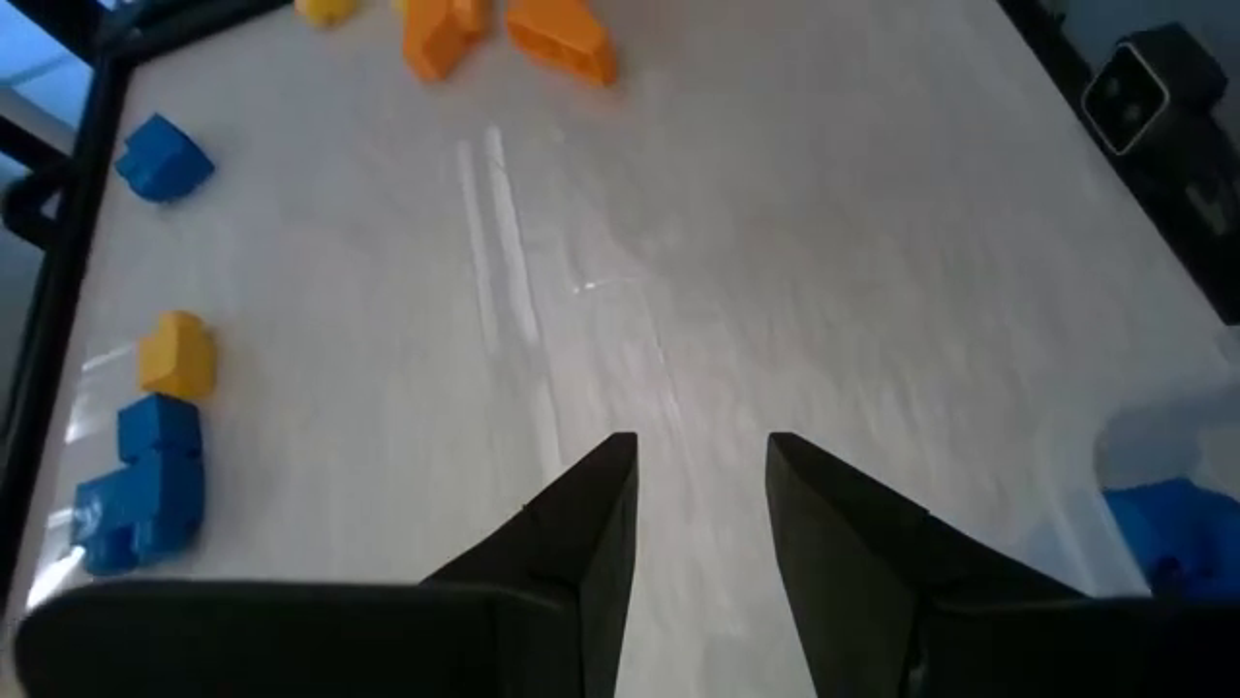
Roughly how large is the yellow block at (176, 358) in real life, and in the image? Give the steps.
Actual size ≈ 6.0 cm
Edges: (176, 311), (176, 396)
Size in the image = 396 − 311 = 85 px
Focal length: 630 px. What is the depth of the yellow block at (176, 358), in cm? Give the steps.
Distance = focal length × actual size ÷ size in the image = 630 × 6.0 ÷ 85 = 44.5 cm
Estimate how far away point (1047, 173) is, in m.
0.34
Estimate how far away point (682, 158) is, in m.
0.41
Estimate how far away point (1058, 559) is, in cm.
27.1
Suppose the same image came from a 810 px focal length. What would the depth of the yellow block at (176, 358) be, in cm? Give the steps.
Distance = focal length × actual size ÷ size in the image = 810 × 6.0 ÷ 85 = 57.2 cm
